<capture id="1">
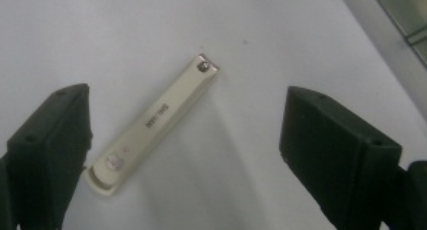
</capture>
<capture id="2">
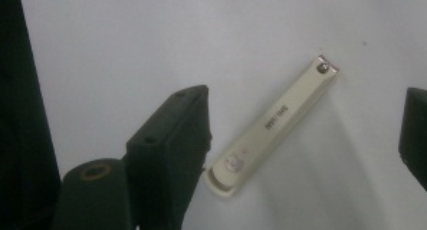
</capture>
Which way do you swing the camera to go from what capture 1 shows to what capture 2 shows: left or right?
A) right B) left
B) left
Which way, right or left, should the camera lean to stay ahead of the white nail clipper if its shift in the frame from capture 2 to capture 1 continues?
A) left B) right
A) left
